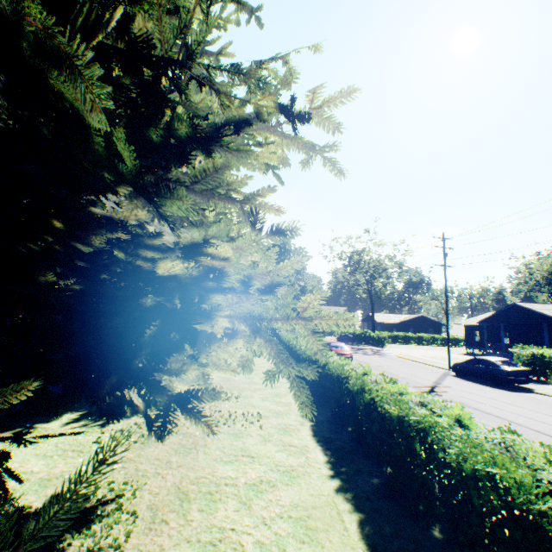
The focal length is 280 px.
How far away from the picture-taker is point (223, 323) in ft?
11.8

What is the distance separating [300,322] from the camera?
363cm

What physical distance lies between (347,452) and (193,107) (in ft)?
26.8

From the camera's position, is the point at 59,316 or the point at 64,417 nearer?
the point at 59,316

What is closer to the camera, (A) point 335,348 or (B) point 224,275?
(B) point 224,275

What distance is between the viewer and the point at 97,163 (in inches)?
72.8

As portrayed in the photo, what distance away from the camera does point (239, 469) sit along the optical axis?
6.10 m

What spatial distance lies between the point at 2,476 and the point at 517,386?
23.1m

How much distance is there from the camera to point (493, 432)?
14.1 feet

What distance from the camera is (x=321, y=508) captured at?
195 inches

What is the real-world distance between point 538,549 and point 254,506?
3.94m

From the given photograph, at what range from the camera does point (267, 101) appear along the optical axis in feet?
11.4

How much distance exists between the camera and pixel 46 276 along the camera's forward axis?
9.18 ft

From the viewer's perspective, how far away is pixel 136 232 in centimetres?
283

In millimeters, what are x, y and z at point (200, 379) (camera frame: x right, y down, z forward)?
(-949, 1307, 3471)

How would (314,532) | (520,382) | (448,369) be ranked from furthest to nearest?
(448,369) > (520,382) > (314,532)

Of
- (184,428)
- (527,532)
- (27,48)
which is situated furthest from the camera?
(184,428)

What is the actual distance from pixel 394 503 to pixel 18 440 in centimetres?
607

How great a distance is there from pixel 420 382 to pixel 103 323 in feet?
60.8

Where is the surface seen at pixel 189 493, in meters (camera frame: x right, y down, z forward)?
(-1.62, 4.08, 5.17)

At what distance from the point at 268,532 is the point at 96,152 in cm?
555

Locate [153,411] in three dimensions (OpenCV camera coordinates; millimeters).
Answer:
(-4135, 4603, 9352)
